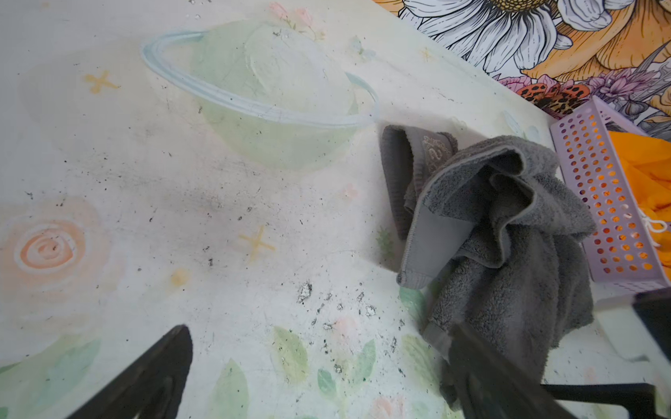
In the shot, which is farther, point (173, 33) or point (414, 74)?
point (414, 74)

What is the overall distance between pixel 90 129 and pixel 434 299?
357mm

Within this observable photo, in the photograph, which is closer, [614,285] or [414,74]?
[414,74]

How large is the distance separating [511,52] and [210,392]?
2.202 ft

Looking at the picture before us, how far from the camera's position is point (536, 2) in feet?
1.424

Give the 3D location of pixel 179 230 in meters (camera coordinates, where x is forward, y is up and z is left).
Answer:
(0.209, -0.015, 0.126)

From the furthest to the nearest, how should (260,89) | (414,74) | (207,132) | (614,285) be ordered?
(614,285) → (414,74) → (260,89) → (207,132)

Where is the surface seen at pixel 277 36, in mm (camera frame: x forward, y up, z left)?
(316, 202, 73)

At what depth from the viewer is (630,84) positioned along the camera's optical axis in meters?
0.550

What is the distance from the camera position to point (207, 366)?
7.65 inches

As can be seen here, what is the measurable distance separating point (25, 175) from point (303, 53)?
287 mm

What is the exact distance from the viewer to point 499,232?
27.5cm

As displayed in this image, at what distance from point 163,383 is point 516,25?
0.645m

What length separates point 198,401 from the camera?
18.7 centimetres

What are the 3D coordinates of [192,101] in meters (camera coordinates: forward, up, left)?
(0.243, 0.098, 0.137)

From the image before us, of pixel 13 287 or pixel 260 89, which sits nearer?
pixel 13 287

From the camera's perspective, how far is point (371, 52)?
392 millimetres

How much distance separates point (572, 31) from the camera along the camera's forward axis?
46.9 centimetres

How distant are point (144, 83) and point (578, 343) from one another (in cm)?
60.6

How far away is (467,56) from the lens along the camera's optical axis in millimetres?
529

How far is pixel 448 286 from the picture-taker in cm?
28.8

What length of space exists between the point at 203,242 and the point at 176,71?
161mm

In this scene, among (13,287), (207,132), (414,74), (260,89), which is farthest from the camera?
(414,74)
